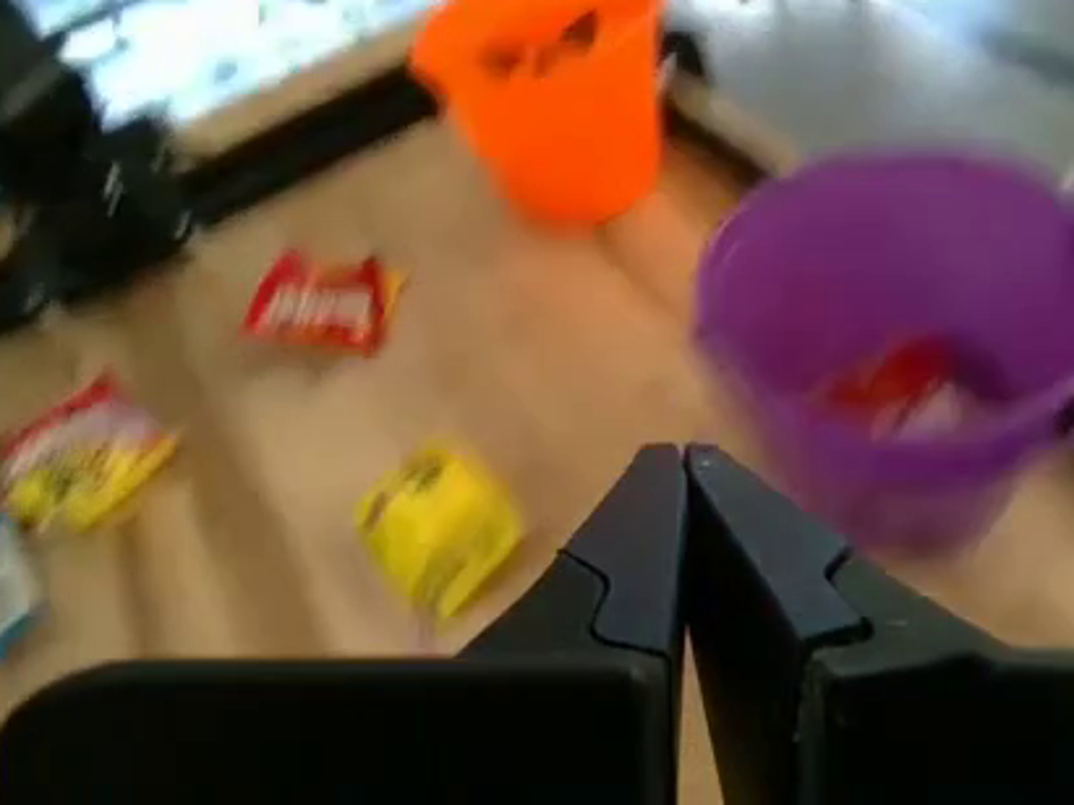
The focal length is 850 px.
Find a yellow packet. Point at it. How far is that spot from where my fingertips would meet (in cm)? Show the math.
Where the fingertips would meet: at (692, 479), depth ≈ 10.9 cm
Yellow packet: at (440, 521), depth ≈ 38.8 cm
Forward = object depth - fingertip depth = 38.8 - 10.9 = 27.9 cm
Right of the fingertips ≈ -8.8 cm
Down from the fingertips ≈ 6.7 cm
Straight-line distance = sqrt(forward^2 + right^2 + down^2) = sqrt(27.9^2 + (-8.8)^2 + 6.7^2) = 30.0 cm
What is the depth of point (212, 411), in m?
0.494
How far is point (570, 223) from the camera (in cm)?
53.5
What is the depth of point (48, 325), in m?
0.583
